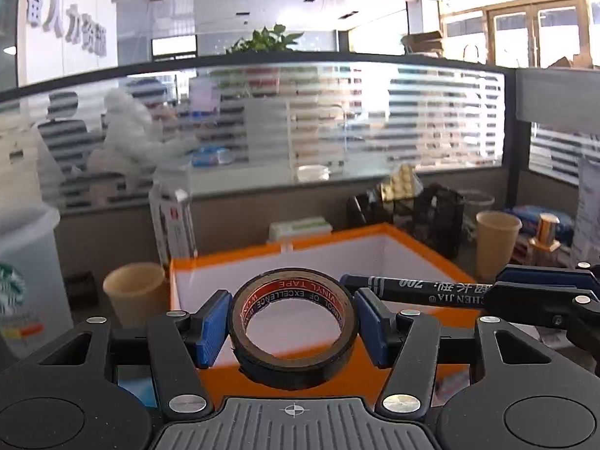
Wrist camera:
<question>A person stands opposite the camera, facing it. Is 'reach left from the tape roll' the right advice for getting the paper cup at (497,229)?</question>
<answer>yes</answer>
<question>If the camera faces along -z, as in OpenGL, which would have the larger z coordinate, the paper cup or the tape roll?</question>
<answer>the tape roll</answer>
<question>Does nudging the paper cup toward the right edge of the picture mean closing in on the tape roll sideways?</question>
<answer>no</answer>
<question>If you scatter-plot the objects' pixel coordinates on matplotlib's default y-up axes without inverting them, which of the tape roll or the paper cup is plotted lower?</question>
<answer>the paper cup</answer>
